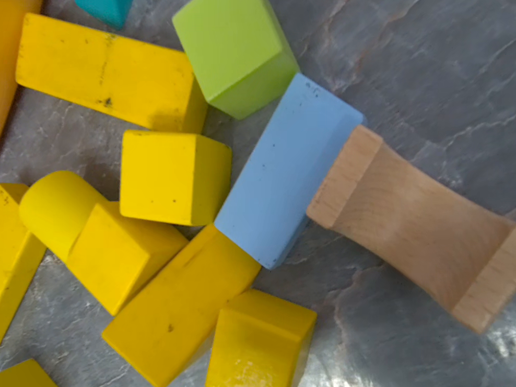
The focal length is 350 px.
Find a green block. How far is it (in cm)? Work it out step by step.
Location: (237, 49)
Opposite edges: (191, 65), (278, 22)
Apparent size = sqrt((278 - 191)^2 + (65 - 22)^2) = 97 px
Actual size: about 3.1 cm
Distance = focal length * actual size / apparent size = 350 * 3.1 / 97 = 11.2 cm
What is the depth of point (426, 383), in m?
0.130
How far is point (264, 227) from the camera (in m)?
0.129
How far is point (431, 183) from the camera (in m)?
0.114
